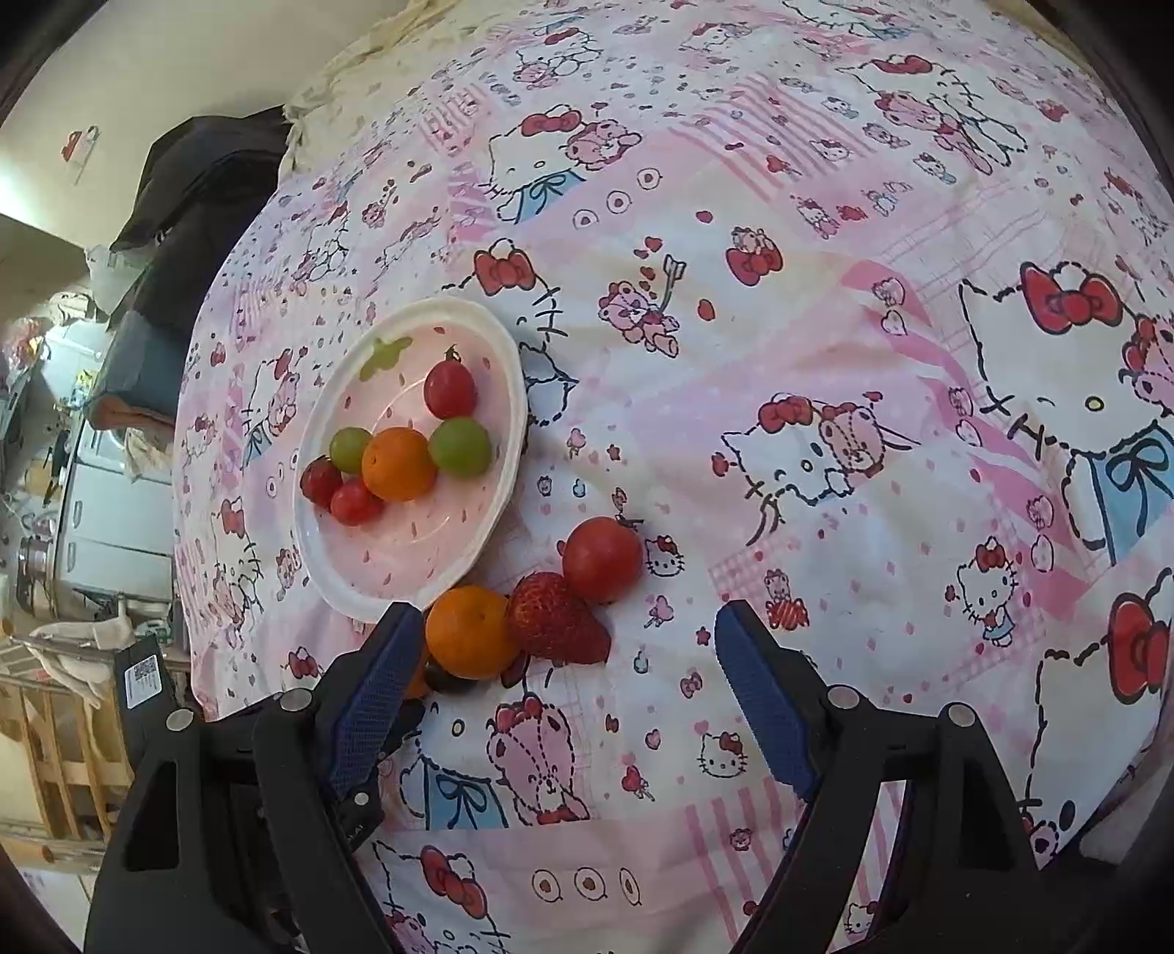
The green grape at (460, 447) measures 0.033 meters across.
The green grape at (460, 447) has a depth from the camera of 0.224 meters.
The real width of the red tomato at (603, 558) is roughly 0.032 meters.
